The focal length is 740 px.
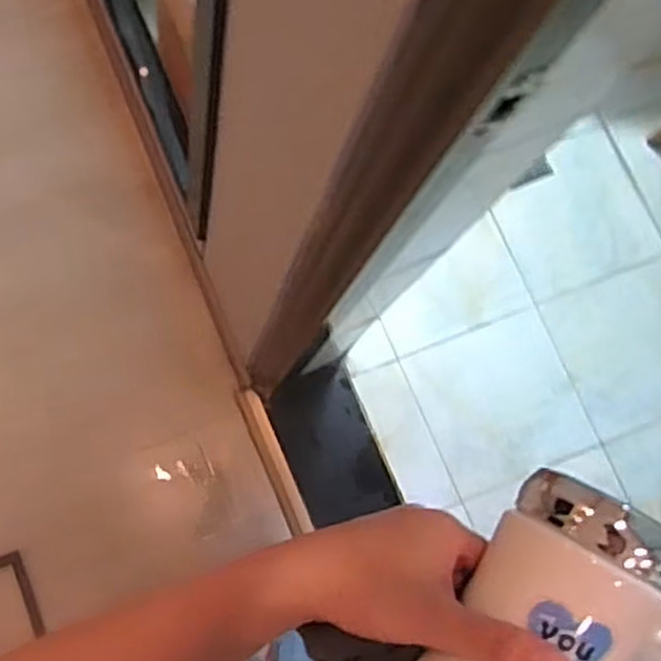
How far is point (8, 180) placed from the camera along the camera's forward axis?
185.3 cm

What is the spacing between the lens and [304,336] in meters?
0.979

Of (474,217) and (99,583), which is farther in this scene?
(474,217)

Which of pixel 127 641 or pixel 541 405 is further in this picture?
pixel 541 405

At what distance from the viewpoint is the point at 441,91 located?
0.453 meters

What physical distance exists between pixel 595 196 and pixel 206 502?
104.6 cm

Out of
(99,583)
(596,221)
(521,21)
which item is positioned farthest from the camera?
(596,221)

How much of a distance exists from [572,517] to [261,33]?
963 millimetres

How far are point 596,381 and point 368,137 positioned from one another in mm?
1307

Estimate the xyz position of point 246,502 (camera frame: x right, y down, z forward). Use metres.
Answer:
(-0.170, 0.343, 1.433)

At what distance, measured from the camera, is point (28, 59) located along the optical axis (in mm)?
1720

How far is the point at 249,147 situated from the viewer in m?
1.246

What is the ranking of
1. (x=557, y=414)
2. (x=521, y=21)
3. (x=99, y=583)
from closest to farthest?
(x=521, y=21) < (x=99, y=583) < (x=557, y=414)

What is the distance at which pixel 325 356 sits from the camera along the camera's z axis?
1.507 metres

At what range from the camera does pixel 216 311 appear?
145.1 centimetres

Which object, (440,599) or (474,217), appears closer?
(440,599)

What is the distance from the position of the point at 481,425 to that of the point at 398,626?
4.201 ft

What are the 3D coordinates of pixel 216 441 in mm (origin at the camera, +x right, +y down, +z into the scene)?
(-232, 226, 1456)

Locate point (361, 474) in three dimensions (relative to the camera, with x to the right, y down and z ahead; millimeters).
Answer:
(54, 290, 1477)

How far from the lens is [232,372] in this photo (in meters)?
1.469

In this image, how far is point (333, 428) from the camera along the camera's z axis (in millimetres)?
1501

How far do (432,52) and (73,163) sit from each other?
159.9 centimetres

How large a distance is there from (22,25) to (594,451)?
1.548 meters
